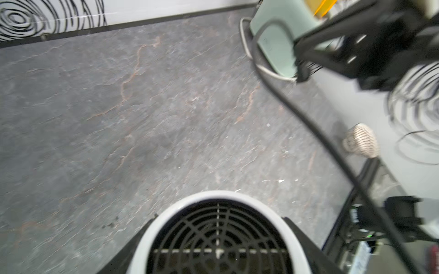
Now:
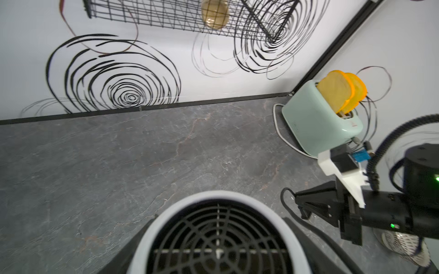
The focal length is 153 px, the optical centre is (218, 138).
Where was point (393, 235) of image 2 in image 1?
[354, 138]
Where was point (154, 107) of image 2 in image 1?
[68, 35]
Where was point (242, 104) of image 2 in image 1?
[200, 21]
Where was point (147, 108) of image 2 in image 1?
[56, 37]
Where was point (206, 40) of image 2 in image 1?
out of view
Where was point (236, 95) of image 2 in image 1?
[191, 9]
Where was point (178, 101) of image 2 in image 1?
[105, 22]
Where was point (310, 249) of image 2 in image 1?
on the gripper
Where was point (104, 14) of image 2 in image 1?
out of view
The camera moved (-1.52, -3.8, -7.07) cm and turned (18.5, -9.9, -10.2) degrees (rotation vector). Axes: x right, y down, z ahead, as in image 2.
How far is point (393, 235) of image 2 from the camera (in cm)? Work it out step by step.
Same point in image 1: (354, 138)
Lens distortion: small, but non-square pixels can throw off triangulation
Depth ≈ 45.1 cm
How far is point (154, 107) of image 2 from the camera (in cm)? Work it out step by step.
Same point in image 1: (68, 35)
Lens distortion: small, but non-square pixels can throw off triangulation
Depth ≈ 50.5 cm
